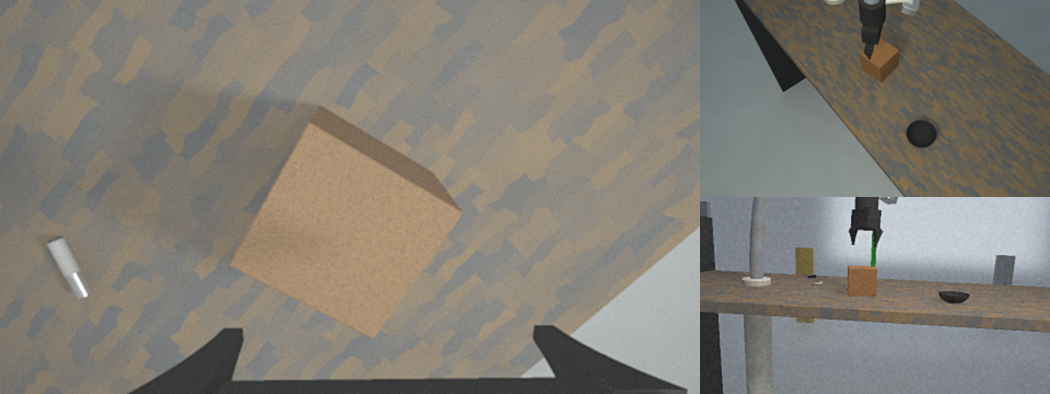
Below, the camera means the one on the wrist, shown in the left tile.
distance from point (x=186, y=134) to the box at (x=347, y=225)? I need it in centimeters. 13.4 centimeters
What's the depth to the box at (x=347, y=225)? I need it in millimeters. 208 millimeters
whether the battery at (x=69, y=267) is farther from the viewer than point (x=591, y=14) yep
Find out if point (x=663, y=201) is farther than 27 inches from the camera nope
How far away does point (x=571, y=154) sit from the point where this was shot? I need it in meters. 0.279 meters
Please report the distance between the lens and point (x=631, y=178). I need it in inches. 11.2 inches
